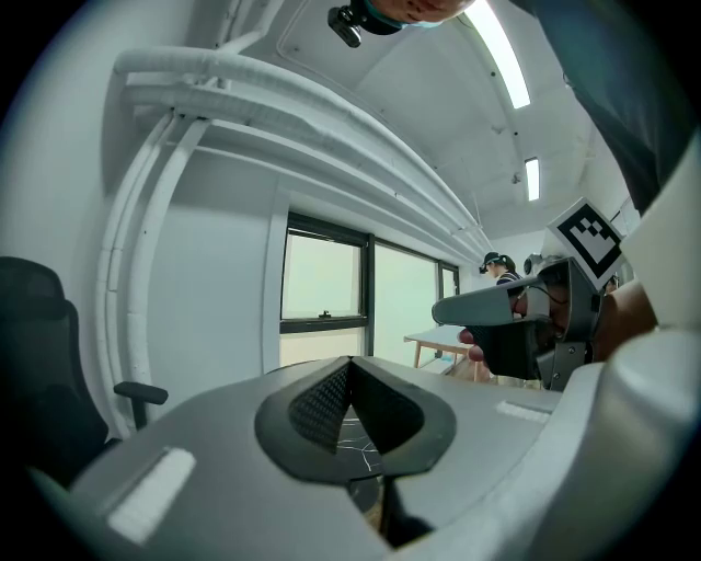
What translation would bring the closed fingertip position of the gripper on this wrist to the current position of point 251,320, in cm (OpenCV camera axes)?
(-52.3, 18.0, 67.6)

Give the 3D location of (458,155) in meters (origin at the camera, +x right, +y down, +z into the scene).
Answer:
(1.586, -1.760, 1.798)

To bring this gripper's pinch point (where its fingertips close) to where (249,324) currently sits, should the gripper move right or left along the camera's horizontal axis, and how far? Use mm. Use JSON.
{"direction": "left", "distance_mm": 534}

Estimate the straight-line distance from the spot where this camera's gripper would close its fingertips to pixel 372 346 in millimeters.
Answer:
1595

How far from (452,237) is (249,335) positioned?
2.666m

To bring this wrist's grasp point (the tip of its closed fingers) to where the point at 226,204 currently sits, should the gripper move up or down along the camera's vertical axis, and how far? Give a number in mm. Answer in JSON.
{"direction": "up", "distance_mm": 454}

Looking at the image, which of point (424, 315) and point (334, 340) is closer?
point (334, 340)

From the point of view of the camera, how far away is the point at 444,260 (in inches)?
106.34

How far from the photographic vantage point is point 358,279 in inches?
65.44

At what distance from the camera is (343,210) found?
1.248 meters

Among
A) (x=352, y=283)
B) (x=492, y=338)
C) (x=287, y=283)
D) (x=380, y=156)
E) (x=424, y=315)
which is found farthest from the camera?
(x=424, y=315)

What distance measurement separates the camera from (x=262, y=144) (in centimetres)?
79.8

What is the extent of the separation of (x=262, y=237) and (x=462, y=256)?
3207 mm

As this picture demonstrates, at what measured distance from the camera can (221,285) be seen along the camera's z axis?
28.19 inches

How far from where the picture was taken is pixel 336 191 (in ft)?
3.902

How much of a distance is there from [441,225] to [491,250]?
6.064 feet

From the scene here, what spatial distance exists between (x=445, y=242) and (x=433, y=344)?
65.16 inches

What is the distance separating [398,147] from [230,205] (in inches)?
41.42

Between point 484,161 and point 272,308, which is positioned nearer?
point 272,308

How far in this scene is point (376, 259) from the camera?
5.957 ft

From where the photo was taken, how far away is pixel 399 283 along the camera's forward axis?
2018 mm

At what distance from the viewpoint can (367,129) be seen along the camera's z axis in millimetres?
740

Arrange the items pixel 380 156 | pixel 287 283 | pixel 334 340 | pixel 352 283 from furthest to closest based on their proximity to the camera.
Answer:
pixel 352 283 → pixel 334 340 → pixel 287 283 → pixel 380 156

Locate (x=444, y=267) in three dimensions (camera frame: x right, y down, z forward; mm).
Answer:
(1742, -158, 2758)

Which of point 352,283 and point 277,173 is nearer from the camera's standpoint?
point 277,173

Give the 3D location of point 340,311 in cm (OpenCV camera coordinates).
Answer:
(-8.1, 33.2, 152.8)

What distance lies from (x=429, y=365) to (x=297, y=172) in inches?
112.95
